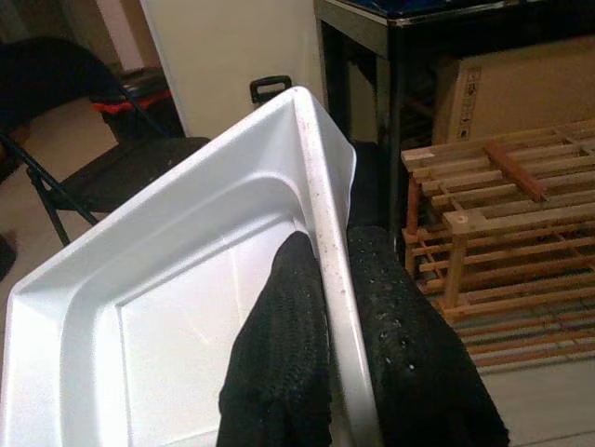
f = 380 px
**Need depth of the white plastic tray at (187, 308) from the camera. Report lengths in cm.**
Close to 16 cm.

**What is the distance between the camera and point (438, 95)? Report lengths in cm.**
That's 66 cm.

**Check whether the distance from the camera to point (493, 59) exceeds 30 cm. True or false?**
True

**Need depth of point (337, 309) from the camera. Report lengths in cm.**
About 7 cm from the camera.

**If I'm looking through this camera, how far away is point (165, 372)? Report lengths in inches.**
It's about 6 in away.

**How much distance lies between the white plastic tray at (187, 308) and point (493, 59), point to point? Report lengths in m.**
Looks like 0.68 m.

